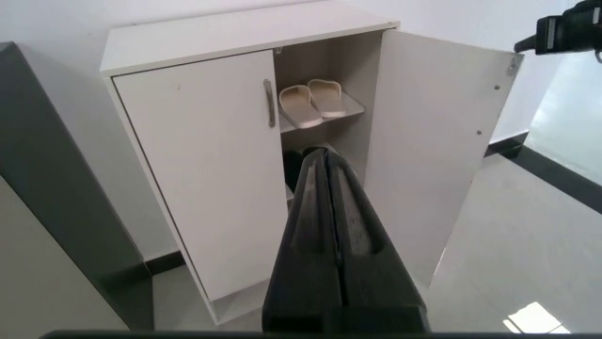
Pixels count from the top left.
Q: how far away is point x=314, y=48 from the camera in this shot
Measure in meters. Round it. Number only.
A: 0.71
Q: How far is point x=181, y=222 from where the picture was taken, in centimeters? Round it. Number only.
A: 56
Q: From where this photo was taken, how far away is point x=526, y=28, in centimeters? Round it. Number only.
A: 108
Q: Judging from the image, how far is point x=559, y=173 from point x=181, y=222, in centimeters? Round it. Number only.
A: 149
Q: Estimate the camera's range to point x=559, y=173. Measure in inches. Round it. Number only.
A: 50
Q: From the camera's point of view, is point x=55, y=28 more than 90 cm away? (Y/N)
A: N
